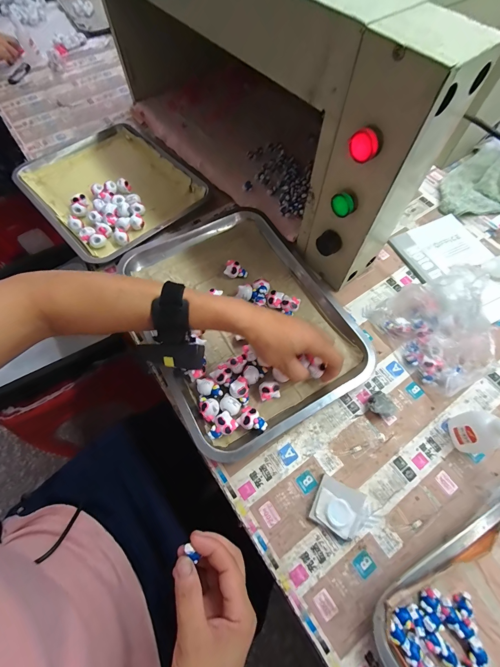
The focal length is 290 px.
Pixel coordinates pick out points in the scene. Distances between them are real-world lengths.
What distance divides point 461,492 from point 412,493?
0.188 feet

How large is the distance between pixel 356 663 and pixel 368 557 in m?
0.086

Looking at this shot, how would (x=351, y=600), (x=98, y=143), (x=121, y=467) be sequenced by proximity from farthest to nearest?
1. (x=98, y=143)
2. (x=121, y=467)
3. (x=351, y=600)

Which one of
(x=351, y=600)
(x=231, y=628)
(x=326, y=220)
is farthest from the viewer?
(x=326, y=220)

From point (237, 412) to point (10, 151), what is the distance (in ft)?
3.532

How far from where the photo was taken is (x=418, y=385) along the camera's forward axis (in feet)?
1.308

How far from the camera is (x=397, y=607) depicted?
0.281 metres

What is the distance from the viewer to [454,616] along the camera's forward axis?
0.930ft

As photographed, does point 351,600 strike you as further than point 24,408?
No

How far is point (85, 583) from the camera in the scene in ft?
1.032

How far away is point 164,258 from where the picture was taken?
473 mm

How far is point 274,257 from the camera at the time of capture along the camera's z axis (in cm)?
47.6

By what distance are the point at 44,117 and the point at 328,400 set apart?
88.7 centimetres

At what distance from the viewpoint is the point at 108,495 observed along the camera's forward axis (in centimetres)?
49.0

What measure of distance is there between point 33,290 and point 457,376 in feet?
1.560

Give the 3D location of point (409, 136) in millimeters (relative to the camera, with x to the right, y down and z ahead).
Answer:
(136, -169, 247)

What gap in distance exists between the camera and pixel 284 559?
0.312m

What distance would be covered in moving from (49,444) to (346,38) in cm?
90.2

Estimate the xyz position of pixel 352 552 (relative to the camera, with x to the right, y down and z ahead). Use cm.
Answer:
(11.2, 23.9, 31.5)

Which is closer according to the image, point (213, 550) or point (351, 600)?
point (213, 550)

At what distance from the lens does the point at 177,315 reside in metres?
0.296

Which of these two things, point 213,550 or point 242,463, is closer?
point 213,550

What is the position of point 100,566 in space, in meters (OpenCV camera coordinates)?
(-0.172, 0.270, 0.335)
